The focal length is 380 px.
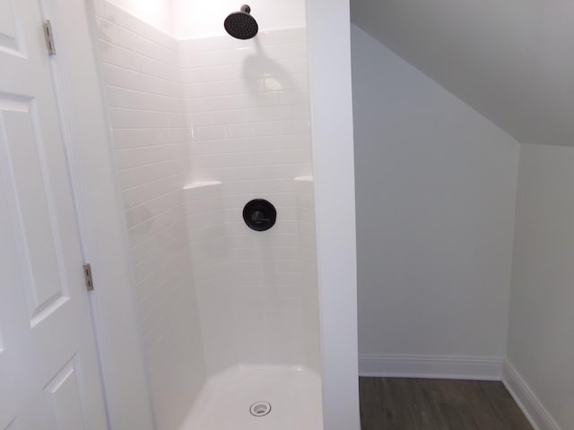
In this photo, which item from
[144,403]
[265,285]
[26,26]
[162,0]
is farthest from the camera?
[265,285]

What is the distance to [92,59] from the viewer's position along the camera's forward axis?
50.3 inches

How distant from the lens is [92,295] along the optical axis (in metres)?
1.30

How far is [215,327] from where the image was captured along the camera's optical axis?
7.12 feet

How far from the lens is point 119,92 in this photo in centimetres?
145

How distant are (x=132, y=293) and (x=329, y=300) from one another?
748 millimetres

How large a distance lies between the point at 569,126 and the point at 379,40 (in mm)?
1081

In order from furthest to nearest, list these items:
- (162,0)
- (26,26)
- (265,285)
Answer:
(265,285)
(162,0)
(26,26)

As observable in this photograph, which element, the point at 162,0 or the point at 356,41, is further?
the point at 356,41

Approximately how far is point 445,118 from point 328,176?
4.14 ft

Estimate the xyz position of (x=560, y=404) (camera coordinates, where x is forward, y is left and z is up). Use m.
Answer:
(1.80, -1.30, -0.90)

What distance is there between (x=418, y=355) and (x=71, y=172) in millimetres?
2245

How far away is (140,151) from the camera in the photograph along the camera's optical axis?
157cm

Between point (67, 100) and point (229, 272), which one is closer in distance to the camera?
point (67, 100)

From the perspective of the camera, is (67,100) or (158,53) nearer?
(67,100)

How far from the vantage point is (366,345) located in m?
2.51

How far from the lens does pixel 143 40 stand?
1.63 metres

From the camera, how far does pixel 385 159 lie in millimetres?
2277

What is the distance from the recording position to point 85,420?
126 cm

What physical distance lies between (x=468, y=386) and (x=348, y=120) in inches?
78.1

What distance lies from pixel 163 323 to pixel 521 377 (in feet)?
6.59

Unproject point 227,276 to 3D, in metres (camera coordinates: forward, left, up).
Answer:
(2.18, 0.34, -0.35)

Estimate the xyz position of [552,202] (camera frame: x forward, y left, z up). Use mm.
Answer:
(1849, -1293, 63)
